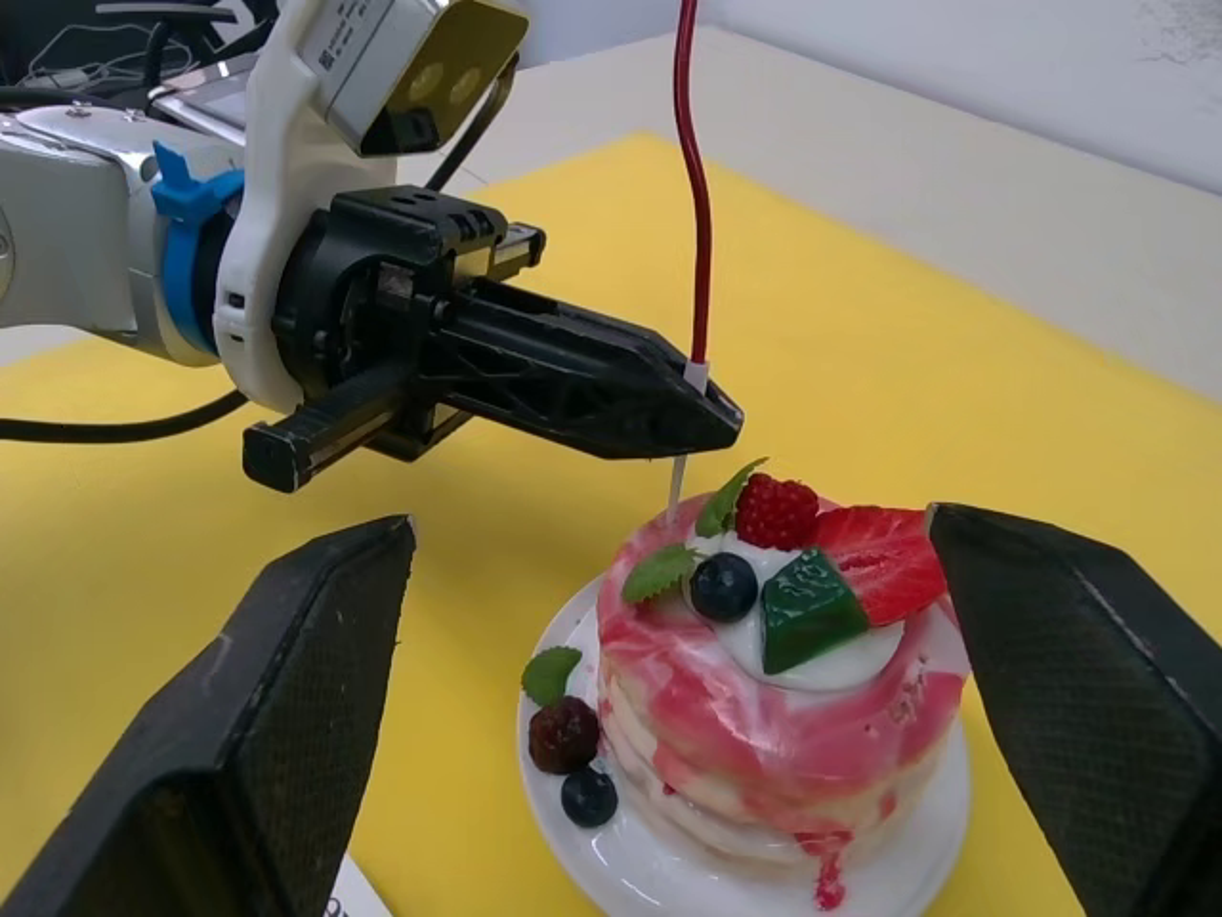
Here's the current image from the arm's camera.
A grasp on the cake located at x=783, y=667 requires a jaw opening of about 8 centimetres.
distance from the cake located at x=783, y=667 to the plate located at x=634, y=870 is roughly 7 centimetres
The camera sees the cake located at x=783, y=667 at a depth of 15 centimetres.
